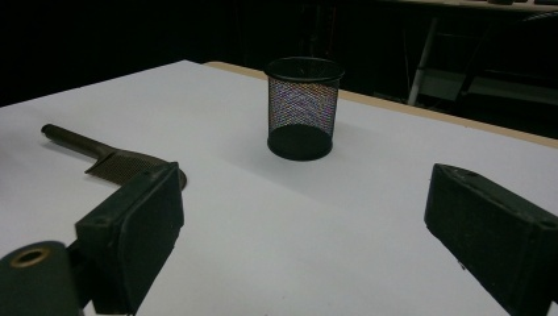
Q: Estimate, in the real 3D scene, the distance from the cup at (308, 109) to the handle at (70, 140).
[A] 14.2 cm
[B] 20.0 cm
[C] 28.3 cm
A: [C]
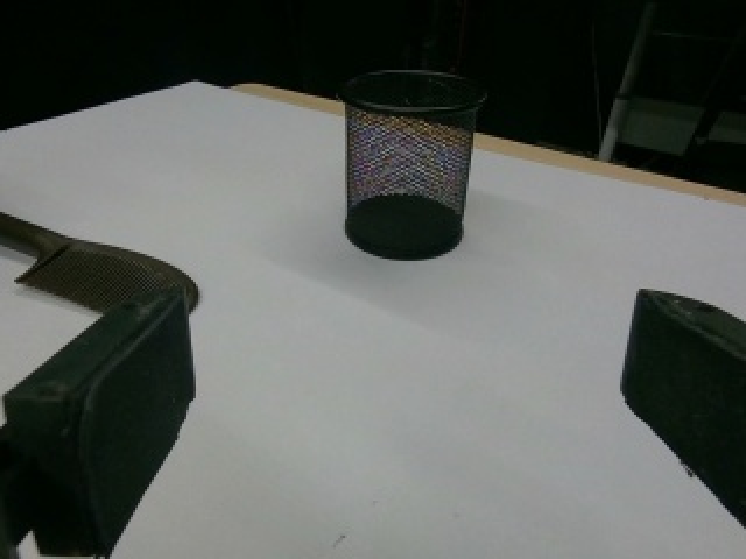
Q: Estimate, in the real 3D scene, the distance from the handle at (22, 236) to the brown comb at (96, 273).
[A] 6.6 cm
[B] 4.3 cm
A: [A]
